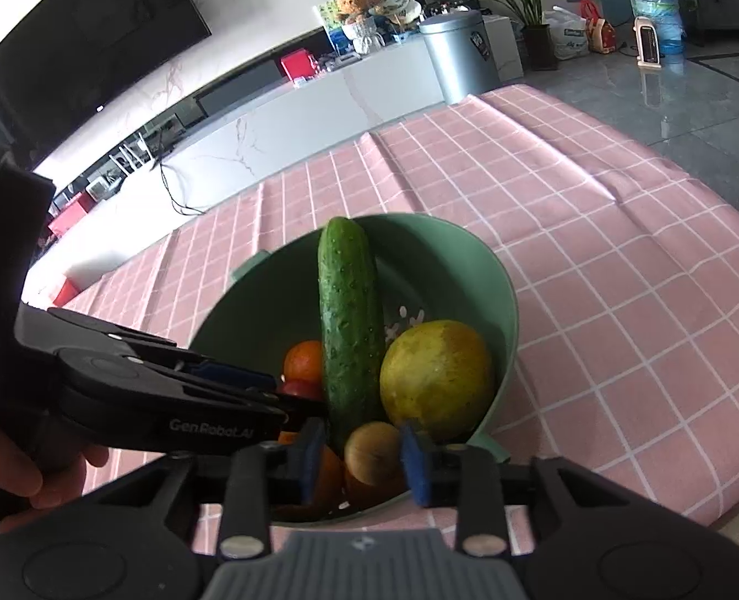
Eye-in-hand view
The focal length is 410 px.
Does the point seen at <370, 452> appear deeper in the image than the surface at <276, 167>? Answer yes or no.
No
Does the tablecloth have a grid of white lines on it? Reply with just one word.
Yes
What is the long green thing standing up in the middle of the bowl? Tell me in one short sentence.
It is a cucumber.
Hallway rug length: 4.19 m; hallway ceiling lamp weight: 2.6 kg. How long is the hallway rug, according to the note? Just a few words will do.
4.19 m long
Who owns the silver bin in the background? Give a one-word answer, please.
Unknown
